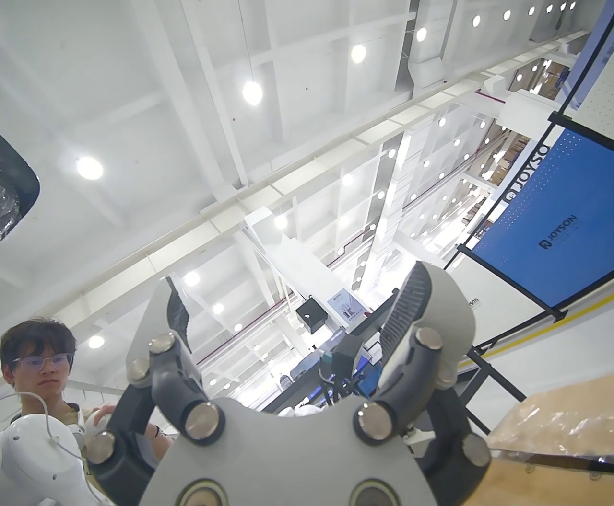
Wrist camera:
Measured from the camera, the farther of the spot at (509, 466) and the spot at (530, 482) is the spot at (509, 466).
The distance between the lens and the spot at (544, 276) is 190.2 centimeters.
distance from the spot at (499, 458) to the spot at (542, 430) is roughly 5.6 centimeters
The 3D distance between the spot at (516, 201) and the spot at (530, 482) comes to 238.9 centimeters.
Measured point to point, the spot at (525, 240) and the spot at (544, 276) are 37.7 centimeters apart.
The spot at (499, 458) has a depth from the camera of 24.1 centimeters.
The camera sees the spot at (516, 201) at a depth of 179.4 centimeters.
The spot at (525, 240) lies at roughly 188.2 centimeters from the camera.
